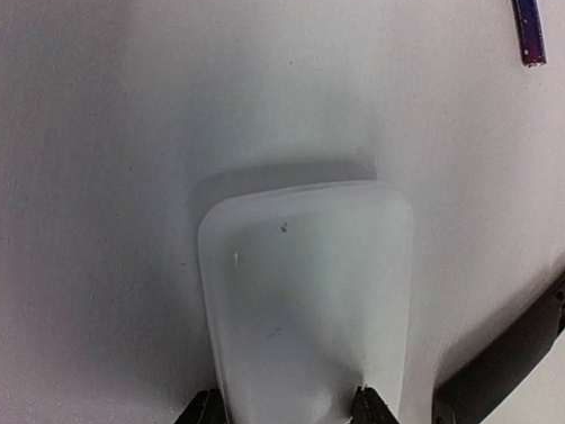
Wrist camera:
So is the spot at (517, 346) further from the camera than 2 inches, would you say?
(A) No (B) Yes
(B)
how far the spot at (517, 346) from the spot at (403, 258)
(A) 3.8 inches (B) 7.6 inches
(A)
Looking at this photo, would you say the spot at (493, 403) is nearer to the camera than the spot at (460, 169)?
(A) Yes (B) No
(B)
